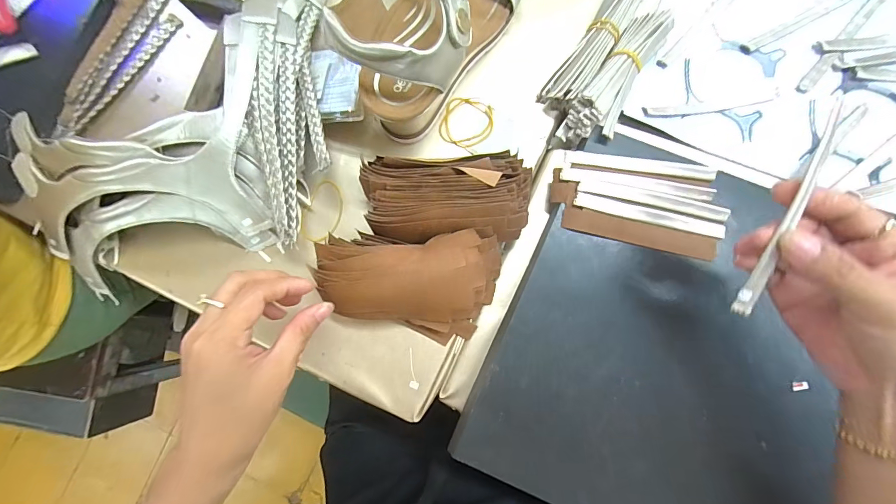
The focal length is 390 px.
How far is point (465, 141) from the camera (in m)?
0.35
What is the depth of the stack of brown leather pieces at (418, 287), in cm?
32.1
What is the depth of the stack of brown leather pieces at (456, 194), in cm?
32.9
